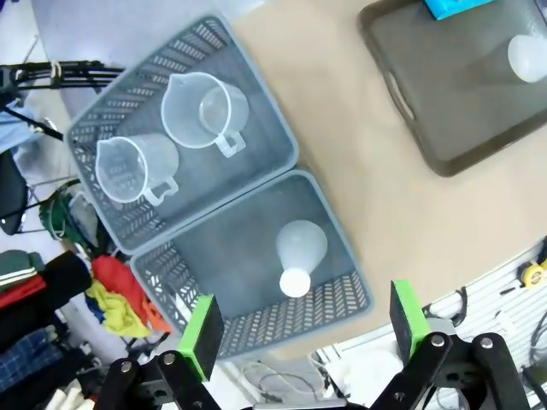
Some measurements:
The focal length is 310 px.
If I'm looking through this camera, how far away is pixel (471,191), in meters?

0.451 meters

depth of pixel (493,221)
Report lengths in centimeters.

45.7 centimeters

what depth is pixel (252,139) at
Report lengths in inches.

18.7 inches

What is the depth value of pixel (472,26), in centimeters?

36.5 centimeters

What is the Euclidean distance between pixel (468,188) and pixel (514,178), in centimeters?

9.9 centimeters

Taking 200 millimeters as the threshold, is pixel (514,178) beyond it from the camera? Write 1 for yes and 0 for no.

1

